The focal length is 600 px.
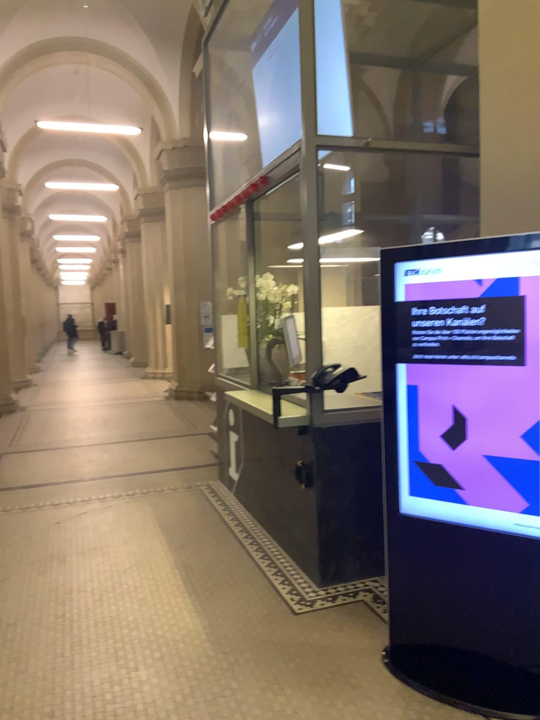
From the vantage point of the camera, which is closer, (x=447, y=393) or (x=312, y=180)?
(x=447, y=393)

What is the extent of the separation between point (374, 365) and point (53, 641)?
7.15 feet

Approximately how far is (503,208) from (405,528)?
63.2 inches

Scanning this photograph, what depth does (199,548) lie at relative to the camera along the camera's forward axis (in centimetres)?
396

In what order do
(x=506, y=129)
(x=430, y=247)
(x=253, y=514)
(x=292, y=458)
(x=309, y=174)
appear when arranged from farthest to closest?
(x=253, y=514) > (x=292, y=458) > (x=309, y=174) > (x=506, y=129) > (x=430, y=247)

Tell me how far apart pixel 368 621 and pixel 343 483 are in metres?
0.74

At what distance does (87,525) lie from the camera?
4383 millimetres

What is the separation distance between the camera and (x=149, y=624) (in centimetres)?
300

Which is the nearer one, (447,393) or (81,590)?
(447,393)

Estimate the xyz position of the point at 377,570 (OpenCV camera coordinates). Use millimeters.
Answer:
(620, 1255, 3443)

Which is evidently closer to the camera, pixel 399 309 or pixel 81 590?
pixel 399 309

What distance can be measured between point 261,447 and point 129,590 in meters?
1.35

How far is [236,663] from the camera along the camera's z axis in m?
2.63

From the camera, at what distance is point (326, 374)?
330 centimetres

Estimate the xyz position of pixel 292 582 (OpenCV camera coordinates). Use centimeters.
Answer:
(13, 129, 338)

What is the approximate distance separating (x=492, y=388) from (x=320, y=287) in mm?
1218

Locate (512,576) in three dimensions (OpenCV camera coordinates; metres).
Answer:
(0.96, 0.88, 2.36)

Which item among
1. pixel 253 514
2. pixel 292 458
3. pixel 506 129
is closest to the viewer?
pixel 506 129

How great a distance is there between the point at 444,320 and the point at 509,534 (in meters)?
0.88

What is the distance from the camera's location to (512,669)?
7.77 feet

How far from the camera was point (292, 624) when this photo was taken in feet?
9.68

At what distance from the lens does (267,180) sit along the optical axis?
3.83 m

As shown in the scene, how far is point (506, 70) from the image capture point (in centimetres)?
281
